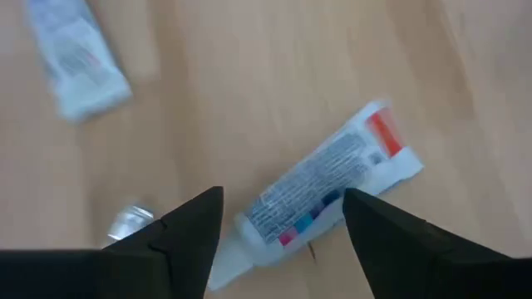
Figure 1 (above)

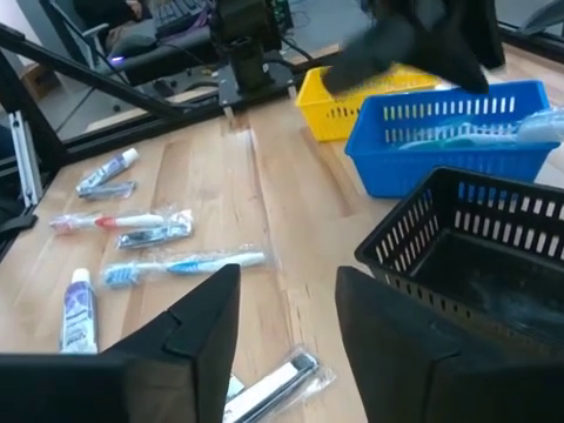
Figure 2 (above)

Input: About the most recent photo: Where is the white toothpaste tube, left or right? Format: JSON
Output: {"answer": "left"}
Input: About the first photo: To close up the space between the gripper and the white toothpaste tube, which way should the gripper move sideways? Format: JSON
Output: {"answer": "right"}
